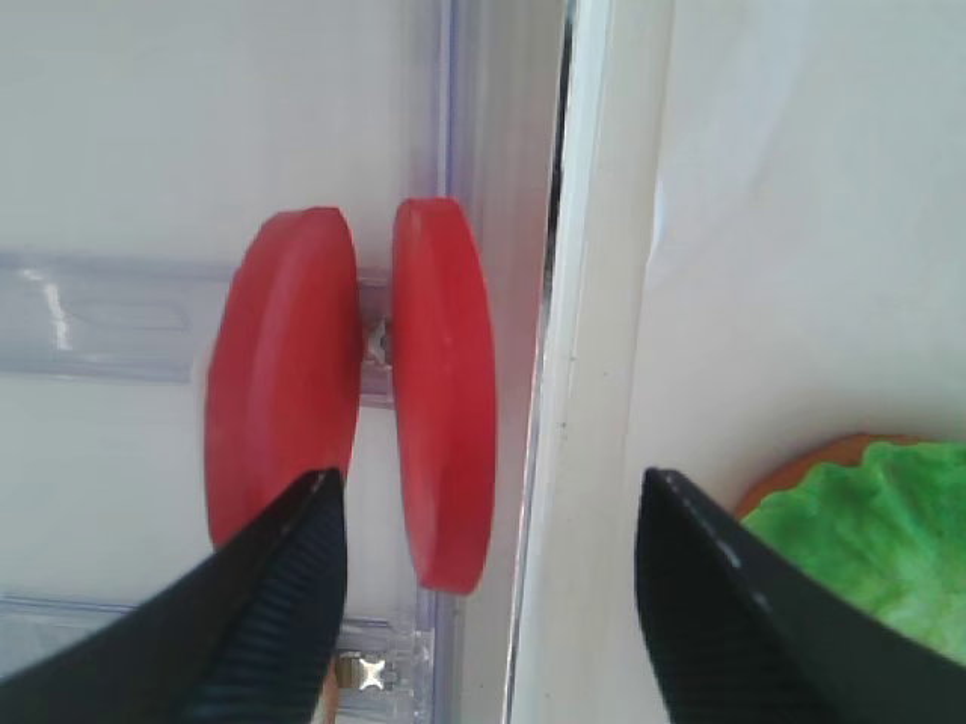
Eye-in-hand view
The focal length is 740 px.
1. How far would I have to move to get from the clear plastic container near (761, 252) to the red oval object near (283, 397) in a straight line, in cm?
12.3 cm
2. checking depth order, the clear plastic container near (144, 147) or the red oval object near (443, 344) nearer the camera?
the red oval object
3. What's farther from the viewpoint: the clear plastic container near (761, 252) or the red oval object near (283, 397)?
the clear plastic container
